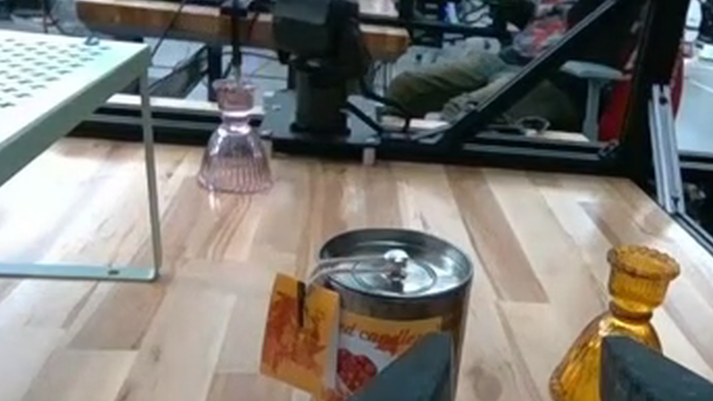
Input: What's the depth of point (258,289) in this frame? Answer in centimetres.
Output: It's roughly 47.6 centimetres from the lens.
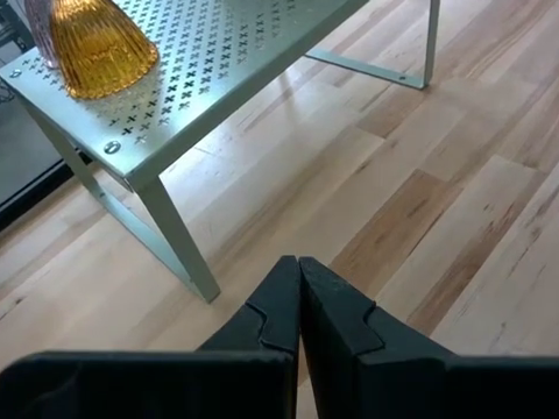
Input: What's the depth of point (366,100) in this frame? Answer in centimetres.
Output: It's roughly 42.2 centimetres from the lens.
